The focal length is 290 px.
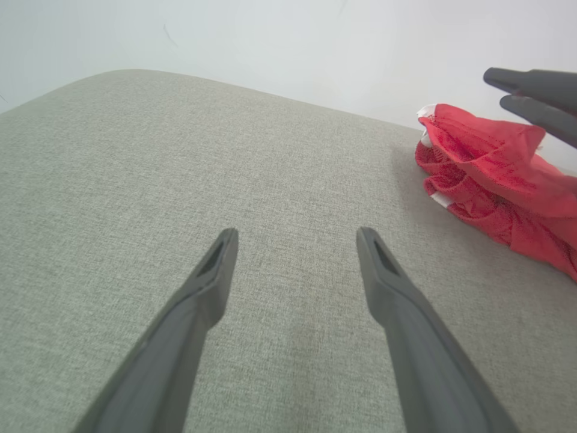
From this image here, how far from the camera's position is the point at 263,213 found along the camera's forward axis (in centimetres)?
21.8

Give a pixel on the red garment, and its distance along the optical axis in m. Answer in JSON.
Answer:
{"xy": [509, 187], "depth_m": 0.197}

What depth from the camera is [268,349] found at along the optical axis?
0.153m

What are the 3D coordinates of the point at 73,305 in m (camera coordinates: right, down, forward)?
(-0.116, 0.048, 0.153)

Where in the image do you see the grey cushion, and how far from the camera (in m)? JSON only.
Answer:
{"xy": [89, 181], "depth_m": 0.219}

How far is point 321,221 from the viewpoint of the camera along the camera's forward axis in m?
0.221

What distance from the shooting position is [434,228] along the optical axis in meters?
0.236

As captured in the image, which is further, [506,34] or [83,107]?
[506,34]

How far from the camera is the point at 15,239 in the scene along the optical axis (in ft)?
0.576

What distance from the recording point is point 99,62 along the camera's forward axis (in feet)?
2.016

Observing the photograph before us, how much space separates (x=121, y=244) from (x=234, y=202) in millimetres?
81

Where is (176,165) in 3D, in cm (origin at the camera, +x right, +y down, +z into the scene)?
(-9.3, -4.3, 24.6)

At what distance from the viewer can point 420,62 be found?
54.2 centimetres

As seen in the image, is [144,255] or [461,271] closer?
[144,255]

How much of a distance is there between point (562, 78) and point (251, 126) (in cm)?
25.7

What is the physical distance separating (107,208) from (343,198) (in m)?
0.178

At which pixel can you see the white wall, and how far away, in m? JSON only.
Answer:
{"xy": [269, 36], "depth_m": 0.553}

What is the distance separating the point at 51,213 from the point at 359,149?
0.912ft

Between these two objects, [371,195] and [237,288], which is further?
[371,195]

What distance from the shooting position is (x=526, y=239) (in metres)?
0.214
